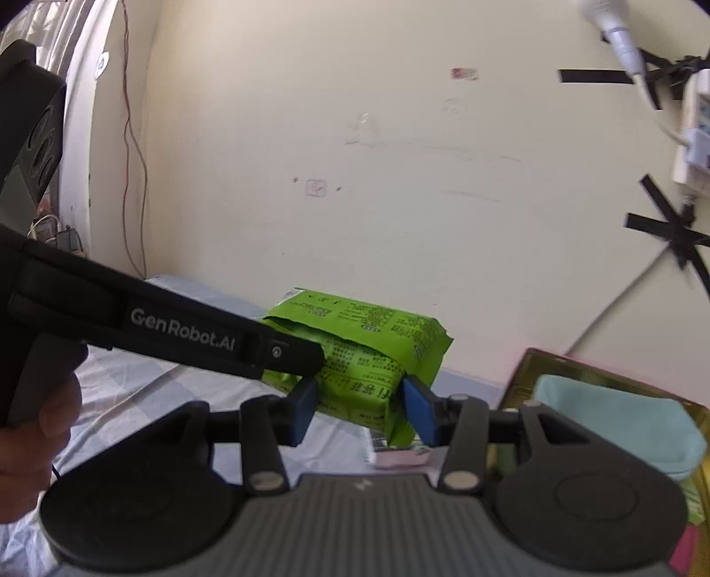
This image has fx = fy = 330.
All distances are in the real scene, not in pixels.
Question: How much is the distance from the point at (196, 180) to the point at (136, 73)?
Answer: Best guess: 415 mm.

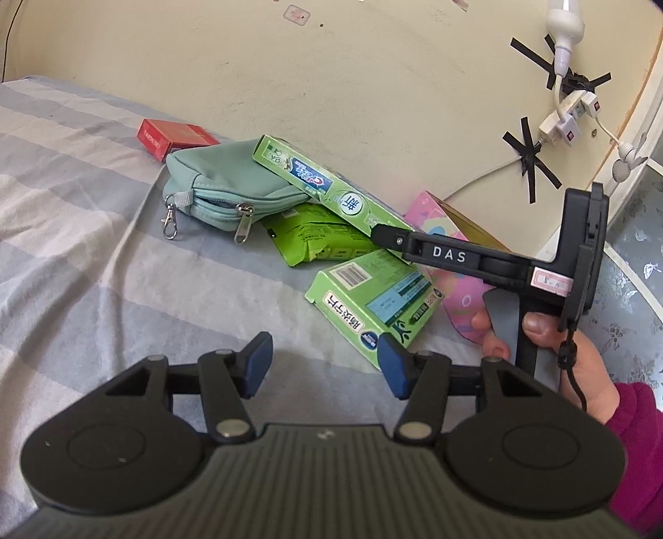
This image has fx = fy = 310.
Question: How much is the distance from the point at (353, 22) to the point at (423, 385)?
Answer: Best guess: 468 mm.

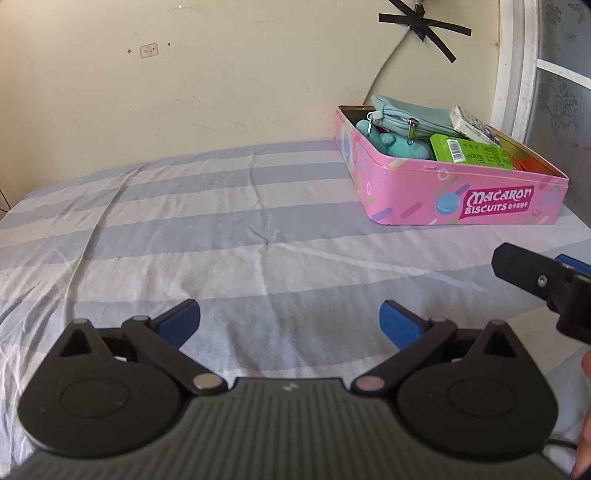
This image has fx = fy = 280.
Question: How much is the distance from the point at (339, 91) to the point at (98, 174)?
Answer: Best guess: 504 mm.

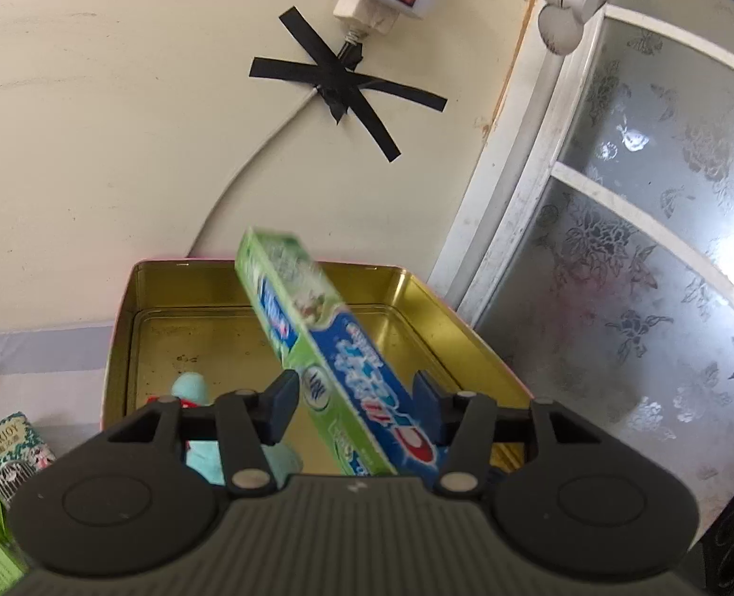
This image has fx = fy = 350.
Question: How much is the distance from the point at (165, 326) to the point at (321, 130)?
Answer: Best guess: 246 mm.

